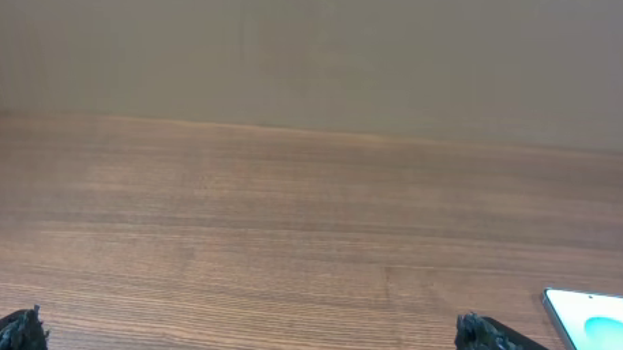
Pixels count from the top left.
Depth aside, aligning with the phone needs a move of 25.4 cm right and 16.7 cm down.
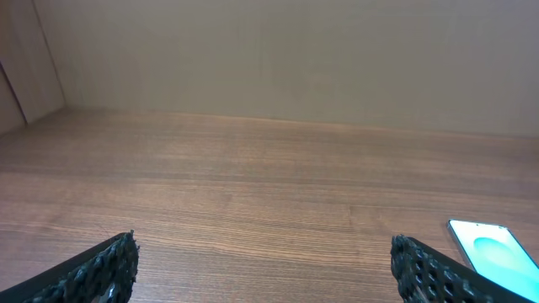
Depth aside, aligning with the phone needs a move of 25.4 cm right and 16.6 cm down.
